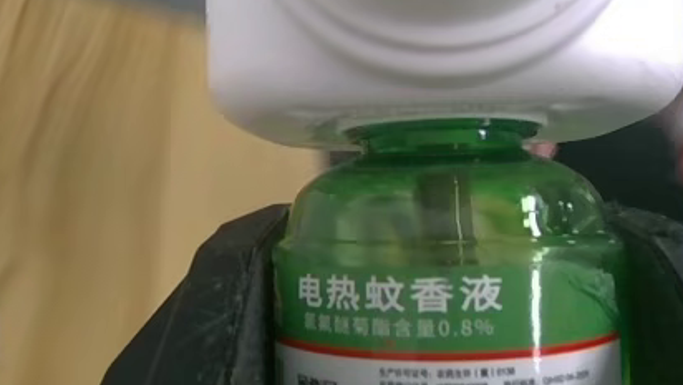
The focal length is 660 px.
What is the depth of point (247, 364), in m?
0.07
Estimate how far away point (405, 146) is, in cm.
7.9
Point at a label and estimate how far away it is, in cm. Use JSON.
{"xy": [461, 370], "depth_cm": 6.7}
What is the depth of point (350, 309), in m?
0.07
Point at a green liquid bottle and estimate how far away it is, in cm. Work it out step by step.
Location: (451, 266)
Endpoints: (275, 314), (619, 309)
Size in the image = √((619 - 275)² + (314 - 309)²) = 344 px
Physical size ≈ 3.9 cm
Depth = focal length · physical size / size in the image = 660 · 3.9 / 344 = 7.5 cm
